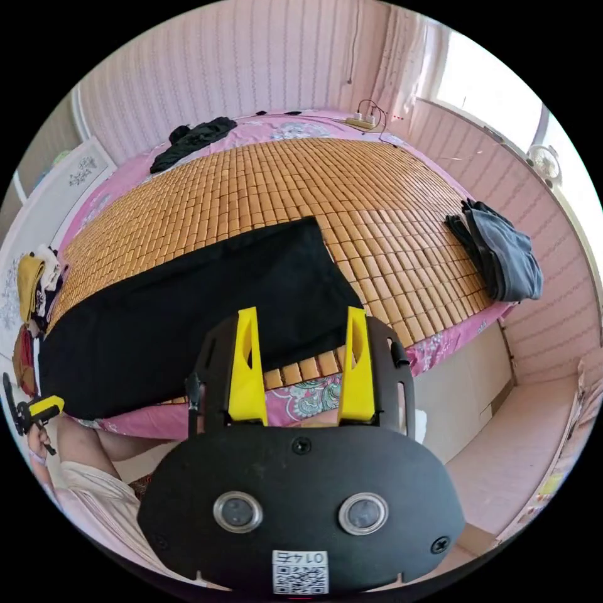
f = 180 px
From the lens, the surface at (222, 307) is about 25.7 centimeters away.
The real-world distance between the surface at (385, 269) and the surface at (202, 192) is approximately 54.9 centimeters.
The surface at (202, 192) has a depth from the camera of 41.7 centimeters.
